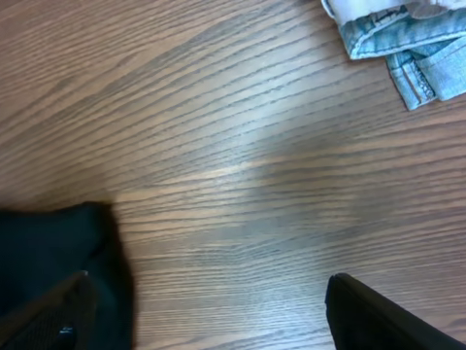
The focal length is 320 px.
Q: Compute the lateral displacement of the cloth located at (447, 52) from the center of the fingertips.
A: right by 15.3 cm
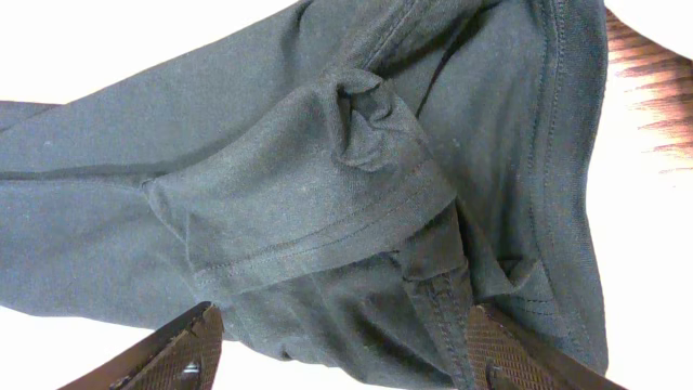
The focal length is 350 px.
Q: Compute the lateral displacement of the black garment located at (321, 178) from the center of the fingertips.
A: left by 1.2 cm
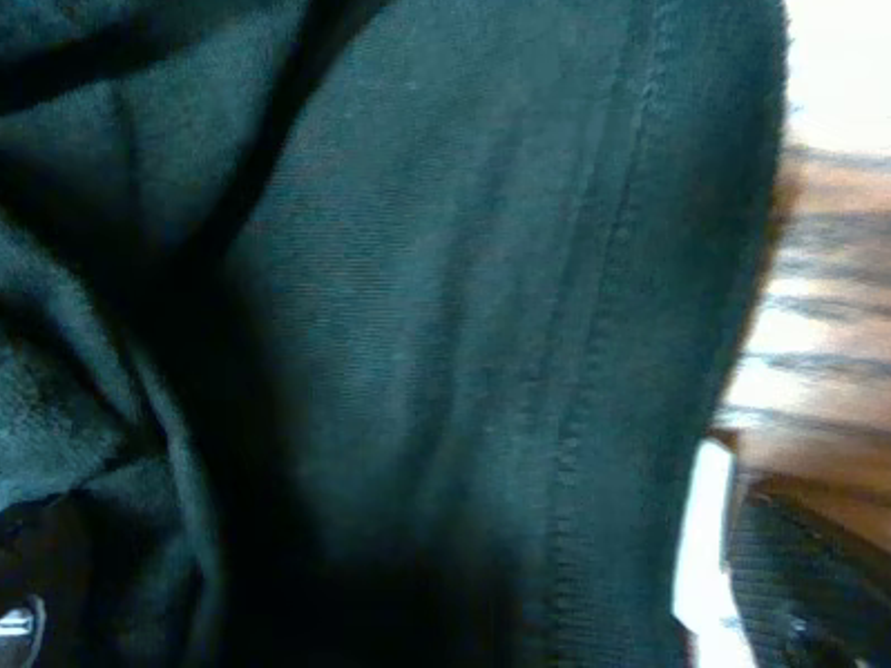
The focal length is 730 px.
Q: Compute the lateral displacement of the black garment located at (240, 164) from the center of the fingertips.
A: left by 2.7 cm
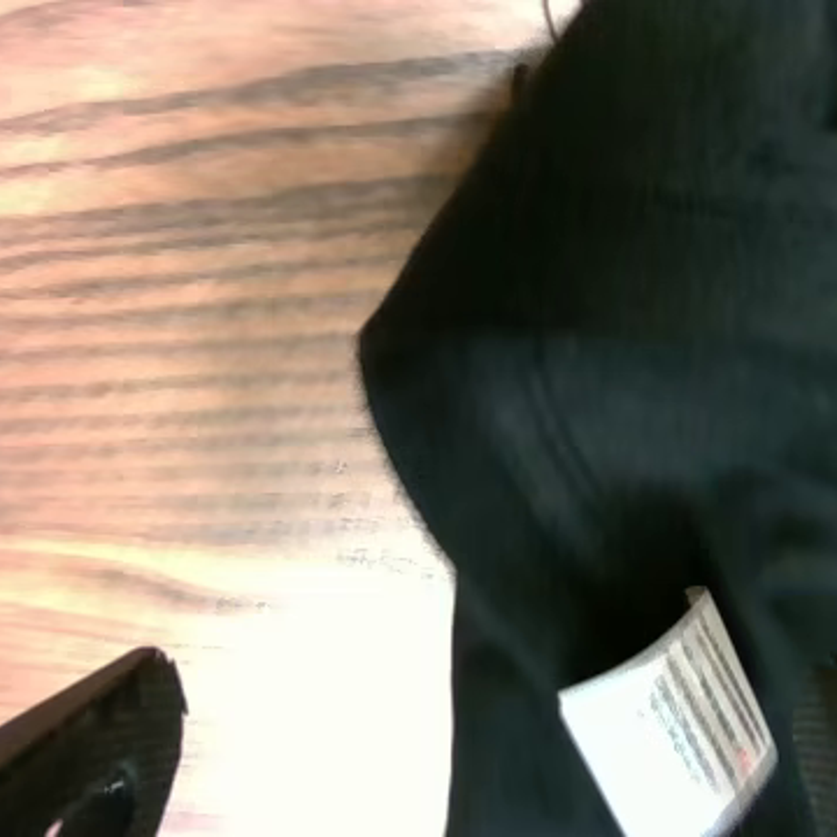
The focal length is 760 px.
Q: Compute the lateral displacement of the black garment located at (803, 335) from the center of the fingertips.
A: right by 6.4 cm
